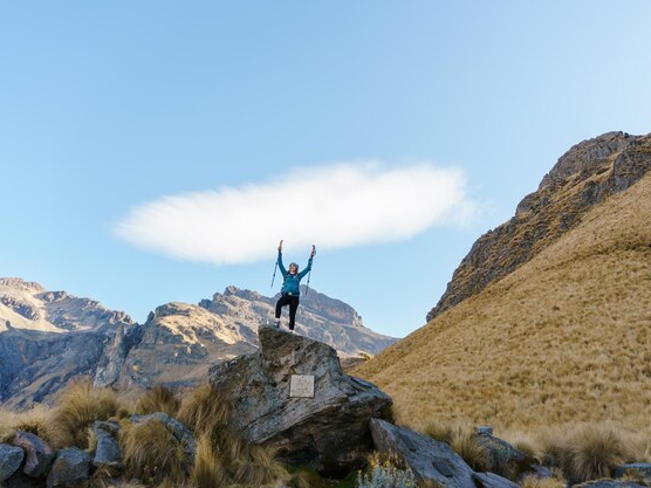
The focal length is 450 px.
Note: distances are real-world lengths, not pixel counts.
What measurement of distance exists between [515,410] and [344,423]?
14.3 m

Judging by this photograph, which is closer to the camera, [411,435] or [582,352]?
[411,435]

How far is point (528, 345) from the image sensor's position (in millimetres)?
29820

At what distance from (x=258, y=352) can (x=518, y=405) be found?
15.6 m

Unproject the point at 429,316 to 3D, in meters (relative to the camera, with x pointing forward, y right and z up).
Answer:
(74.69, 17.21, -12.12)

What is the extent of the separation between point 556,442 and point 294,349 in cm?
800

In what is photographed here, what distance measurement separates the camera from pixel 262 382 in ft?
38.0

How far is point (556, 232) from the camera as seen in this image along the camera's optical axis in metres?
58.9

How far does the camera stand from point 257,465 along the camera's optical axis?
385 inches

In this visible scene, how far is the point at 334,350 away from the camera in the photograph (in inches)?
440

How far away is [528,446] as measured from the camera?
12673 millimetres

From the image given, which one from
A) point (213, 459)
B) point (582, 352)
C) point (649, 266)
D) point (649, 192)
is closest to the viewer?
point (213, 459)

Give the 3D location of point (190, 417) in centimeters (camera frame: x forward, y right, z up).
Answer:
(1090, -334, -427)

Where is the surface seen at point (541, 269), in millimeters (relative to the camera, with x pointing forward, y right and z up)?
(45356, 21698, -2604)

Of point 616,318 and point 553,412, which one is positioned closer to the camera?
point 553,412

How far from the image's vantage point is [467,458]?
456 inches

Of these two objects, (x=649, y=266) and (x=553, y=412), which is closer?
(x=553, y=412)

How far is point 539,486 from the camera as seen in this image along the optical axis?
33.0 ft

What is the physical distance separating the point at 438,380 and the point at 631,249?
68.4ft

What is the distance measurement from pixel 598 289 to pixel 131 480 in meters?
34.5

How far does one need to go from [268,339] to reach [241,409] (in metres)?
1.86

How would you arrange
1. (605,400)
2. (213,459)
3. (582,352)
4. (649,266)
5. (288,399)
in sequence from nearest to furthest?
(213,459) → (288,399) → (605,400) → (582,352) → (649,266)

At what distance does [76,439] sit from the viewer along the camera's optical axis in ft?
32.3
